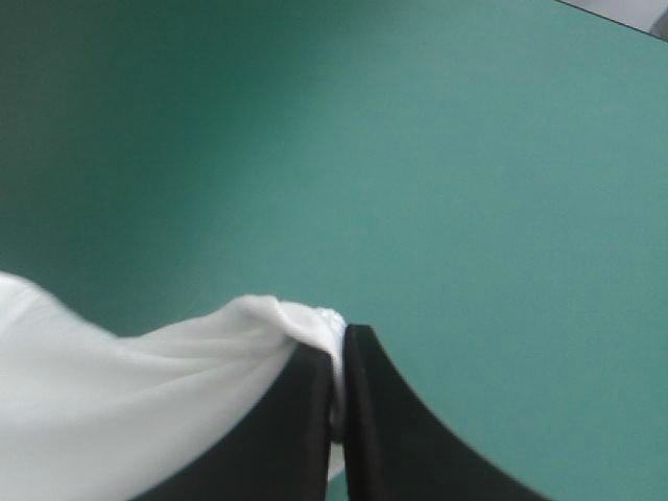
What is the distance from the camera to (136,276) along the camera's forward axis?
0.274 metres

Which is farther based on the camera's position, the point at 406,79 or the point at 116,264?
the point at 406,79

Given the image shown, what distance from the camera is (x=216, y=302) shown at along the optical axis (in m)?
0.274

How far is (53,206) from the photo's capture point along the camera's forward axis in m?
0.282

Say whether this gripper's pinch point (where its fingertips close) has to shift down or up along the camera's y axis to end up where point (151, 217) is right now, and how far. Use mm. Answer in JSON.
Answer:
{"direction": "up", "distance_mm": 37}

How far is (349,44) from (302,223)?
13.8 cm

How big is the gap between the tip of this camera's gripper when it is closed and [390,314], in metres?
0.166

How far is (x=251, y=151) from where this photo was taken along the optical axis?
1.023 ft

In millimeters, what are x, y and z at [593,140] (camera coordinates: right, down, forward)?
(175, -58, 349)

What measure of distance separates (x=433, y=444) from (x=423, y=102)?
29.7 centimetres

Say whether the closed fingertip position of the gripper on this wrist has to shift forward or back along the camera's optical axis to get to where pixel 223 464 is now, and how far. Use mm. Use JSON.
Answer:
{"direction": "back", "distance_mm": 56}

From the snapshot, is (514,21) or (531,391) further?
(514,21)

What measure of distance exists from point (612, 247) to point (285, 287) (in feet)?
0.662

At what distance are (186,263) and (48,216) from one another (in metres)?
0.078

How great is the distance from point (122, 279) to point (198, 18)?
183mm

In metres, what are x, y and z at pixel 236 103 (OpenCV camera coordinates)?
(-0.060, -0.077, 0.324)

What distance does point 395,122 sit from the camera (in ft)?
1.096

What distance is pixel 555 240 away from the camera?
1.037 ft

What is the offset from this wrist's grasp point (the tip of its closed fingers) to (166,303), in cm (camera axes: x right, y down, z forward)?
(-8.8, 0.8, 14.8)

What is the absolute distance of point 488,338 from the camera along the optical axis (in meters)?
0.286

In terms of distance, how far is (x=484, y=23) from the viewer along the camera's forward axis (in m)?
0.377

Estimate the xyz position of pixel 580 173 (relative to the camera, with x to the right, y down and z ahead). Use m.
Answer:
(0.161, -0.034, 0.337)

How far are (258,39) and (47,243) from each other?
0.598 ft

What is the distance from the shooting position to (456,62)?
1.182 ft
